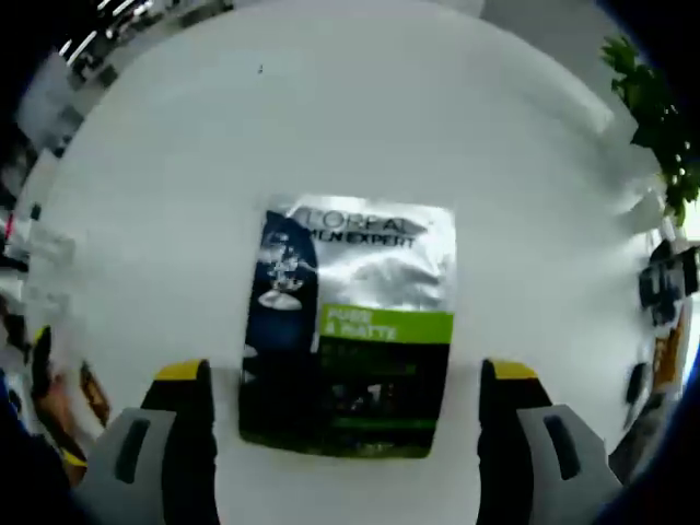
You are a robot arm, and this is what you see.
Is the spot at (x=475, y=205) less than 6.7 cm out from the lens? Write 1 for yes and 0 for no.
0

What's the spatial distance between the spot at (x=395, y=148) and the spot at (x=518, y=220) (cm)?
11.2 cm

Along the viewing direction, how far away is the spot at (x=482, y=213) (cm)?
14.3 cm

Determine whether the spot at (x=270, y=152) is located at a distance greater than 9 cm from the camera. Write 1 for yes and 0 for no.
1

Estimate how far from the lens the spot at (x=508, y=191) is. (in cm)
14.9 cm

Range to the spot at (x=518, y=220) (cm)?
14.4 cm

